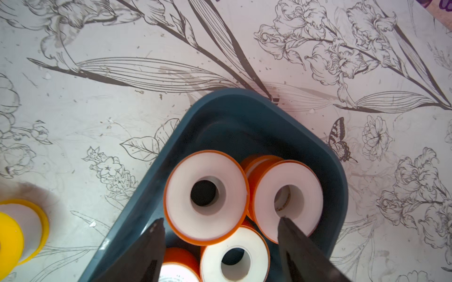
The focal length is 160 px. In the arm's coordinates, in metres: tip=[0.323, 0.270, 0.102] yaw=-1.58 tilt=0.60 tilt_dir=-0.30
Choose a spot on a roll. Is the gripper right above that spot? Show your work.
Roll: at (203, 225)
Where the gripper would land: (212, 203)
Gap right in the picture ≈ -0.008 m
Gap up in the picture ≈ -0.013 m
Picture right, in the arm's axes = (cos(yaw), sin(yaw)) = (cos(-1.58), sin(-1.58)) = (-0.009, -1.000)
Picture up, in the arm's axes = (-sin(yaw), cos(yaw)) = (1.000, -0.009)
Move = gap right · picture right + gap up · picture up = -0.008 · (-0.009, -1.000) + (-0.013) · (1.000, -0.009) = (-0.013, 0.008) m
Goal = tip + move = (0.323, 0.270) + (-0.013, 0.008) = (0.310, 0.278) m
Distance to move = √((-0.013)² + 0.008²) = 0.015 m
Lined up (within 0.02 m)? 0.015 < 0.02, so yes
